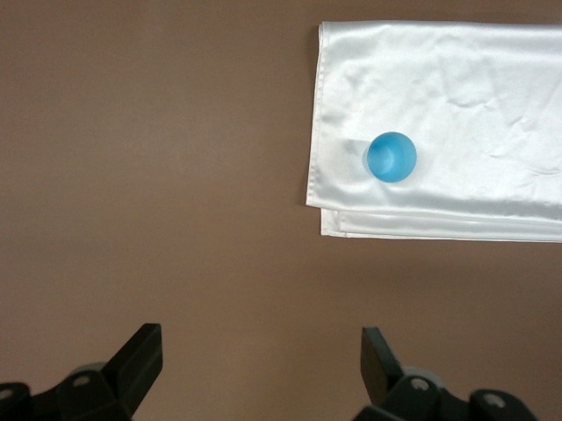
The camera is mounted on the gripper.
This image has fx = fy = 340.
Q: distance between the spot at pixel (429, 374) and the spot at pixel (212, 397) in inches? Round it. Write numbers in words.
Sixteen inches

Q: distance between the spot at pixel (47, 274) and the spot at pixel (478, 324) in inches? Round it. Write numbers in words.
Thirty-one inches

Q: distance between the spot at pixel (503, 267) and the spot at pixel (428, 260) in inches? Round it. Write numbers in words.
Five inches

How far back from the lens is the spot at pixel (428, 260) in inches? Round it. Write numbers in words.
Twenty-four inches

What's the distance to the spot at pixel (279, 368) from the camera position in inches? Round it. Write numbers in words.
Twenty-five inches

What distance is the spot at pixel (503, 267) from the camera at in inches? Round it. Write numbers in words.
Twenty-four inches

